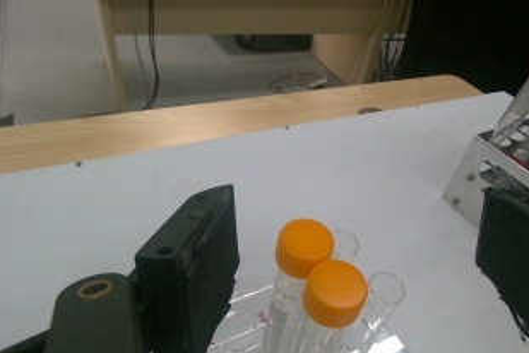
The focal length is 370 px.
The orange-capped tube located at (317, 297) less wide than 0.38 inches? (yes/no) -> No
